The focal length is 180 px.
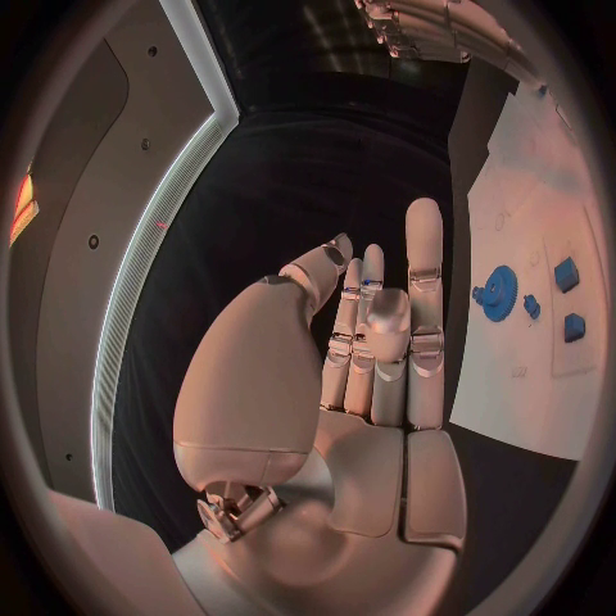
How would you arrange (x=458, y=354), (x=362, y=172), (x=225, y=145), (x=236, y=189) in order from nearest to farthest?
(x=458, y=354) < (x=362, y=172) < (x=236, y=189) < (x=225, y=145)

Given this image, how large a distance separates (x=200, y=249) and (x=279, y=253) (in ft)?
1.895

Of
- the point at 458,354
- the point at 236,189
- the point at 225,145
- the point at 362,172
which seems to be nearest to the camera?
the point at 458,354

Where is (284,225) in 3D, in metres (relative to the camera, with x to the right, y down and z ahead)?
(-0.126, -0.323, 0.802)

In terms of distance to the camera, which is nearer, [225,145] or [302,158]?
[302,158]

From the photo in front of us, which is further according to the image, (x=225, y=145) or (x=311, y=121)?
(x=225, y=145)

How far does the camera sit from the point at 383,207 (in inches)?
27.10

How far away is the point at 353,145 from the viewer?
84.3cm

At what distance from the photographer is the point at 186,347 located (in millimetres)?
788

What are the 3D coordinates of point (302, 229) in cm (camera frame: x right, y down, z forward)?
(-3.8, -29.2, 76.8)

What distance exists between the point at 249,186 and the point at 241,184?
0.096 meters

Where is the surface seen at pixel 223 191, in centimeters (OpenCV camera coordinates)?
(-61.7, -66.9, 105.2)

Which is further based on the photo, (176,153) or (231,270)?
(176,153)

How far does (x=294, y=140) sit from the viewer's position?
100.1 centimetres

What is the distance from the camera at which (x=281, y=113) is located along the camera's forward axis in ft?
3.945

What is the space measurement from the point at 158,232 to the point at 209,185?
558 millimetres

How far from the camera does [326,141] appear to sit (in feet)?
2.982

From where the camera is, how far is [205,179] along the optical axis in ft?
4.018

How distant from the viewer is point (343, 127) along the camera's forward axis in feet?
3.003

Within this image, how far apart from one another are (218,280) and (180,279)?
37.7 centimetres

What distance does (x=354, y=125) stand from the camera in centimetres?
89.9

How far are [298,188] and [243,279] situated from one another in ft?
1.579

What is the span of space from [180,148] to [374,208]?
190.9 cm
